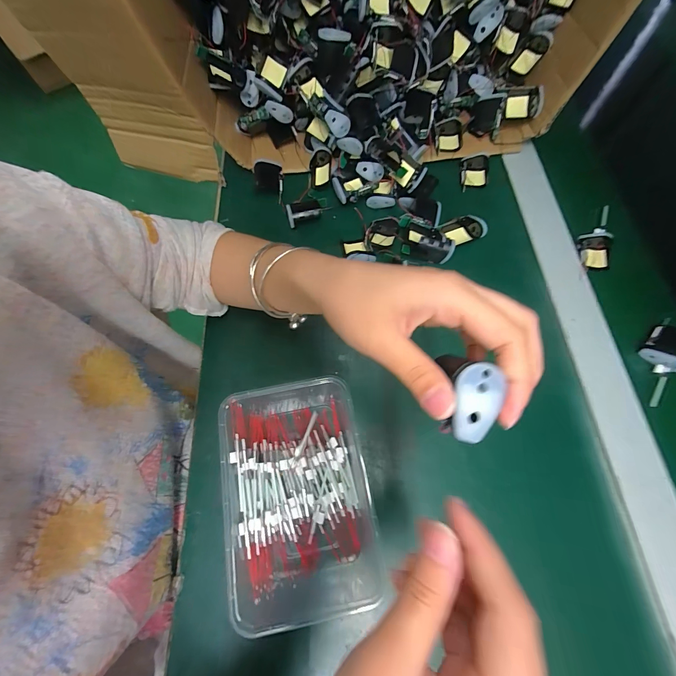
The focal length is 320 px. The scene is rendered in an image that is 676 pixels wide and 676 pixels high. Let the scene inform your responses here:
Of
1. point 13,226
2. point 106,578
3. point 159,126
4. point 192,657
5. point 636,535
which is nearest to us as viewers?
point 13,226

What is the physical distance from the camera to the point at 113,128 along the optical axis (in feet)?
1.404

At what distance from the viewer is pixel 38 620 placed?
6.64 inches

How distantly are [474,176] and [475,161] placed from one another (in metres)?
0.020

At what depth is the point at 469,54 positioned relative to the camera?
0.398 m

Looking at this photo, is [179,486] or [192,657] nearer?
[192,657]

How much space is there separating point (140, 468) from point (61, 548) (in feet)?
0.203

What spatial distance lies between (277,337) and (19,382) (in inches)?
8.73

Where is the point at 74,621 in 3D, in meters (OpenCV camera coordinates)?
(-0.151, 0.163, 0.182)

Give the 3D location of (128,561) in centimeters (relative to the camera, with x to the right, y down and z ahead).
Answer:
(-14.4, 15.3, 21.7)

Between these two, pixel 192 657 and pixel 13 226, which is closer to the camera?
pixel 13 226

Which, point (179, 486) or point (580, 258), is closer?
point (179, 486)

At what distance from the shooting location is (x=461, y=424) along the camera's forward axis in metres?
0.143

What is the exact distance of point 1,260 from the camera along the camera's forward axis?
17.6cm

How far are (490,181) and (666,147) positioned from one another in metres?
0.489

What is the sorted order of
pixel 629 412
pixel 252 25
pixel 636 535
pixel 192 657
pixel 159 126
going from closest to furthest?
pixel 192 657
pixel 636 535
pixel 629 412
pixel 252 25
pixel 159 126

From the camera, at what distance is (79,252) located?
0.203 metres

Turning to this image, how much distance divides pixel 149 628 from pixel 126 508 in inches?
5.95

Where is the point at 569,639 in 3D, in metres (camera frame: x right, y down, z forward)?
(0.191, 0.249, 0.262)

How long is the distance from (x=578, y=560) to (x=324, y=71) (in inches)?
22.14

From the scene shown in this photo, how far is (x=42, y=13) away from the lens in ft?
1.024

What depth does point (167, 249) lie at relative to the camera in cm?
26.1

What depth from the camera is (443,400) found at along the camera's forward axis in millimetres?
143
